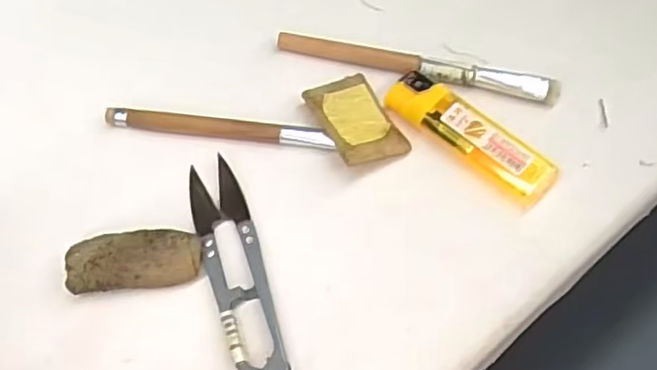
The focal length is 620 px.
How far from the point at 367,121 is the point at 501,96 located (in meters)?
0.064

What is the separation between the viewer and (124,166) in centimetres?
27.4

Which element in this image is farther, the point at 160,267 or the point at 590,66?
the point at 590,66

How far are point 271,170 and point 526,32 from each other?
14.2 centimetres

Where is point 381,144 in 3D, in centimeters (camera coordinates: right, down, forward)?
(2.2, -1.7, 26.2)

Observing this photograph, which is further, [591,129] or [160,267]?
[591,129]

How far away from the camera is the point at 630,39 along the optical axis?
0.972ft

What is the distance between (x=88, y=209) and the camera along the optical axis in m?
0.263

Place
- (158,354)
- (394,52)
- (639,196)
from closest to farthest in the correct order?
(158,354) → (639,196) → (394,52)

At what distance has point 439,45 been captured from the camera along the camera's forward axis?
0.293 metres

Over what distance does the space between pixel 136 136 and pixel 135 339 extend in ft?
0.302

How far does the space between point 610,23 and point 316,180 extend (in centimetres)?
16.5

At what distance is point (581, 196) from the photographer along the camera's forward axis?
0.257 metres

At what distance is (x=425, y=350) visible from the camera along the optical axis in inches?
9.11

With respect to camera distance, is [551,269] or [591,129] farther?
[591,129]

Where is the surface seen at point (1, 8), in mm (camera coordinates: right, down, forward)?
(-174, -94, 337)

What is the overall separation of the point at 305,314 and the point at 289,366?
21mm

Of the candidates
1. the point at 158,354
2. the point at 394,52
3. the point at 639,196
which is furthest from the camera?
the point at 394,52

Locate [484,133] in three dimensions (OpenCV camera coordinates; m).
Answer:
(0.066, -0.021, 0.262)

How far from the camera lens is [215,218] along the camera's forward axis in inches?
10.17

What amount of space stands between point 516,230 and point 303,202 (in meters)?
0.088

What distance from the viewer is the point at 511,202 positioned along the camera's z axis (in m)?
0.257

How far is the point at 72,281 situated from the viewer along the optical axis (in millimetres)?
240
